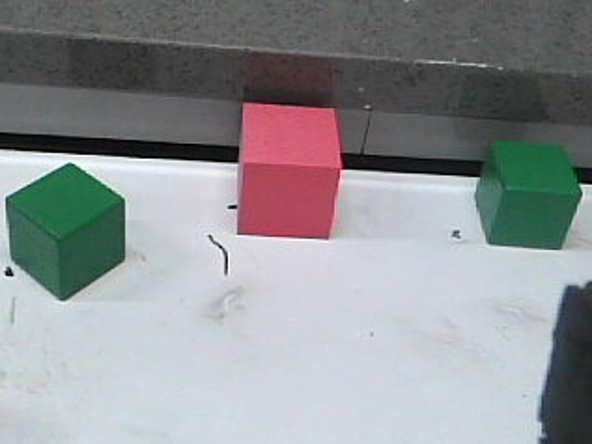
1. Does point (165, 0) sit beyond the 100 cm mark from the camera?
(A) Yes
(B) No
(B)
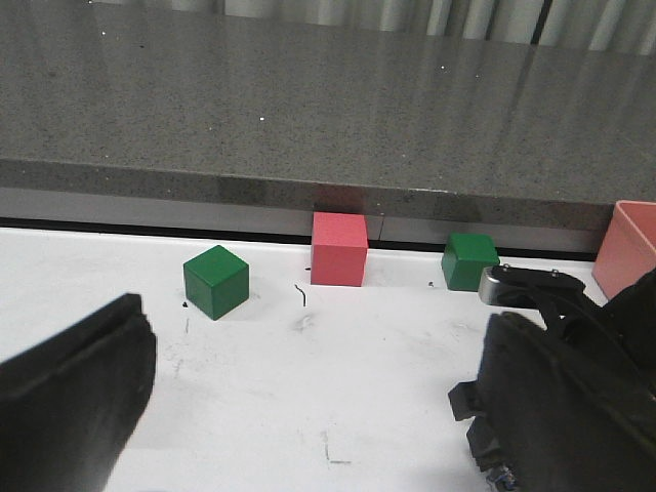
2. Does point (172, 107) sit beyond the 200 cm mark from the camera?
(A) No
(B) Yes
(A)
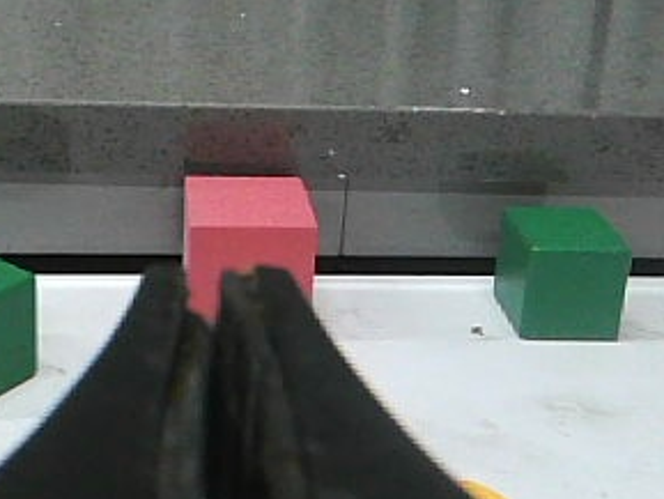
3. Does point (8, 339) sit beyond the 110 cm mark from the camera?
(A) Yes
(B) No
(B)
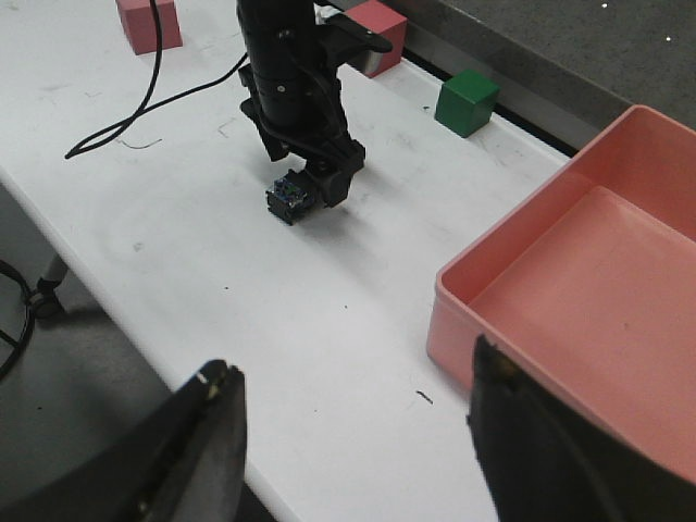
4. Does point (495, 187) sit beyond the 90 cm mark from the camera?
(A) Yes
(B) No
(B)
